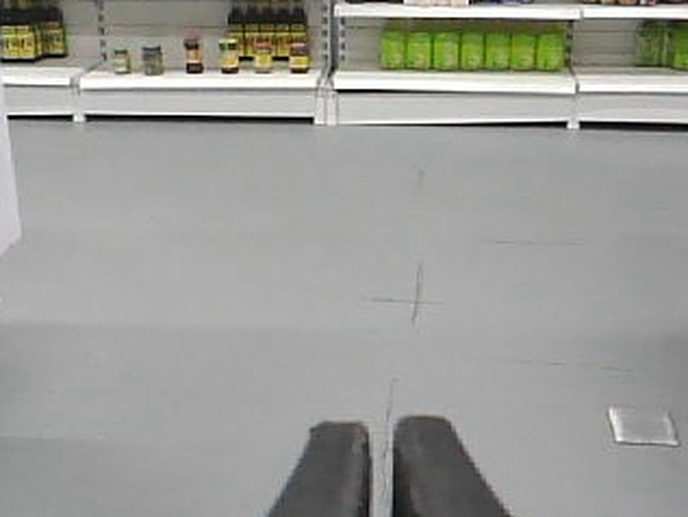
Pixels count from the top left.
> How far from the camera would you say the point at (111, 359) is? (in metres) Round it.
2.2 m
> how much further back is the point at (218, 148) compared to the point at (680, 394)
(in metres) Round it.
1.6 m
> does the point at (504, 122) sit closer to the lens than the point at (87, 303) does
(yes/no)
no
> How far does the camera sit from the point at (597, 129)? (in metres) Round it.
3.9 m
> In the actual world, the point at (680, 394) is how far from the point at (597, 129)? (in metres) Round it.
1.9 m
> distance camera the point at (500, 22)
(in metres) Round it.
4.0 m
